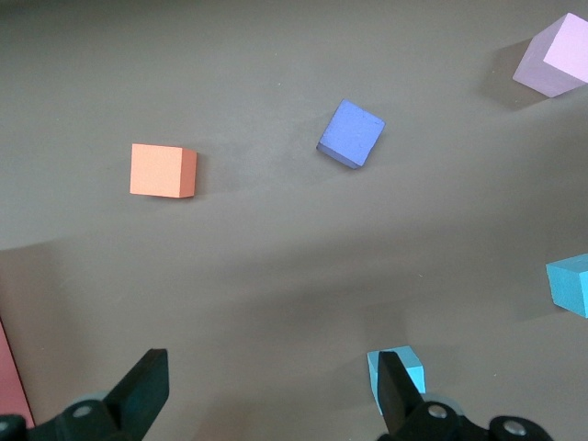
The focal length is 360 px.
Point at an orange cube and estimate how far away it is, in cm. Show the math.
Position in the image: (162, 169)
Edges: (130, 168), (195, 173)
Apparent size = sqrt((195 - 130)^2 + (173 - 168)^2) = 65 px
Real size: about 7.8 cm
Distance from the camera = focal length * real size / apparent size = 360 * 7.8 / 65 = 43.2 cm
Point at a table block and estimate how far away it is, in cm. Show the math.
Position in the image: (568, 273)
Edges: (567, 258), (567, 309)
Apparent size = 309 - 258 = 51 px
Real size: about 6.8 cm
Distance from the camera = focal length * real size / apparent size = 360 * 6.8 / 51 = 48.0 cm
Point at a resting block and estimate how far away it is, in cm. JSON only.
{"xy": [554, 64], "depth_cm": 41.3}
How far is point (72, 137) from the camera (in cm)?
47.7
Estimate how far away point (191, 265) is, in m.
0.494
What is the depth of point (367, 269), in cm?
49.6
